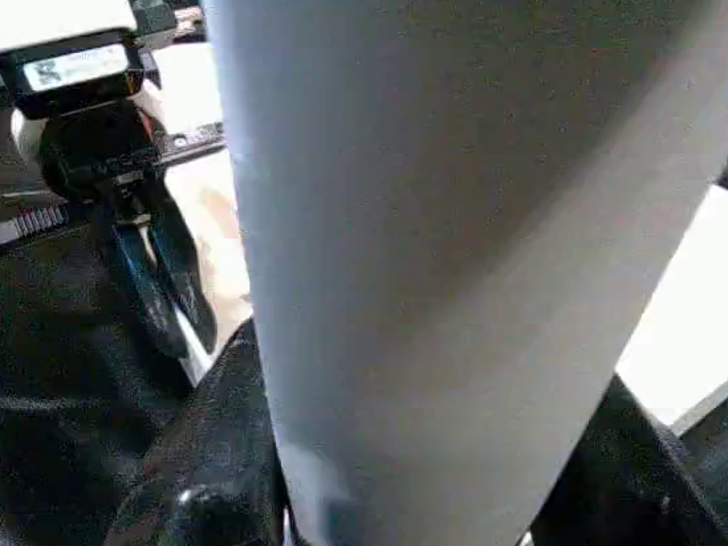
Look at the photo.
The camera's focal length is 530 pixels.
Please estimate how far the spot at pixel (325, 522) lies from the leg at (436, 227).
Around 5 centimeters, point to point.
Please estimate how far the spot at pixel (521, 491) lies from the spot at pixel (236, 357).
Around 4 centimeters, point to point.
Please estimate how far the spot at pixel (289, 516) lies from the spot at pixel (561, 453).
Around 4 centimeters, point to point.
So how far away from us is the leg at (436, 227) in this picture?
Estimated at 4 centimeters.
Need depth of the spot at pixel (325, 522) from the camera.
7 centimeters or so.
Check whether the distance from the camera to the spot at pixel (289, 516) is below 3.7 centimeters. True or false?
False.
